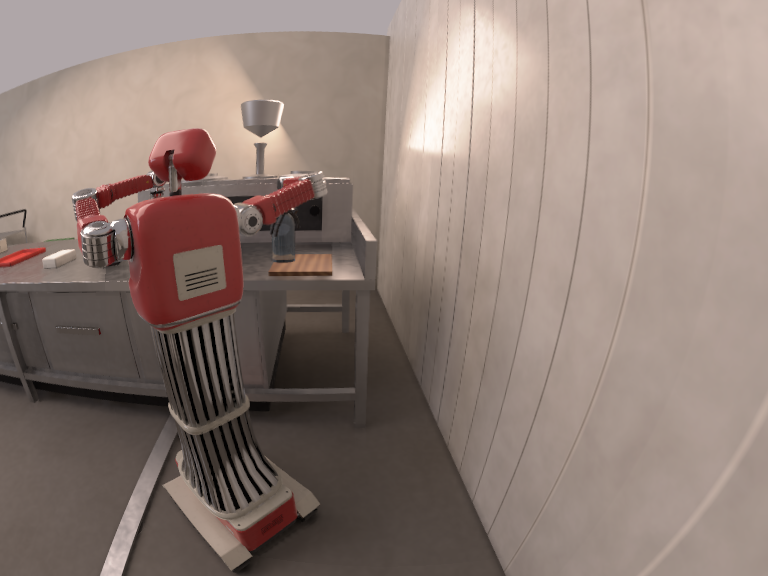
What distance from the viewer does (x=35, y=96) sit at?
8.441 ft

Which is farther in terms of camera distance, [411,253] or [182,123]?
[182,123]

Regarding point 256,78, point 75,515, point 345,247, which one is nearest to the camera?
point 75,515

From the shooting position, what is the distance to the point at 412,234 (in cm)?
254.8

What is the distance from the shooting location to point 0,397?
141.3 centimetres

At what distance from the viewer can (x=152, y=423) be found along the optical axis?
5.504 ft

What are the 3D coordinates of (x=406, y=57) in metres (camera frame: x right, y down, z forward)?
(0.193, -1.973, 2.593)

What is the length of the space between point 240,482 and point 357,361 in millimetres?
847

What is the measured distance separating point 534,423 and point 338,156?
11.178 ft

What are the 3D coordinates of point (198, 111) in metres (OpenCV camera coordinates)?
(-2.059, -1.959, 3.228)

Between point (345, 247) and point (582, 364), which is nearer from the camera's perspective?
point (582, 364)

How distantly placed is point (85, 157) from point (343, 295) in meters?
3.739

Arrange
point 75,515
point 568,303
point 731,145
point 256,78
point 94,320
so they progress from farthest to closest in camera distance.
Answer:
point 256,78
point 94,320
point 75,515
point 568,303
point 731,145

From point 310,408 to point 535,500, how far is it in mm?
1447

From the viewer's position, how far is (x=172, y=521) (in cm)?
111.1

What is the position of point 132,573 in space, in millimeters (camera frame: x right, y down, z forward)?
(-979, 1111, 806)

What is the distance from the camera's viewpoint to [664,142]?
1.657 feet

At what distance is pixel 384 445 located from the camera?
1769 mm

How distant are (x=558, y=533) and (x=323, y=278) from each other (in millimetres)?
1364

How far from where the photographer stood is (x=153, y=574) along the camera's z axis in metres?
0.839

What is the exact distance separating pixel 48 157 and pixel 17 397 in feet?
10.997

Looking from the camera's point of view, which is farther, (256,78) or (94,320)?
(256,78)

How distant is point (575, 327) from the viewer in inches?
32.73
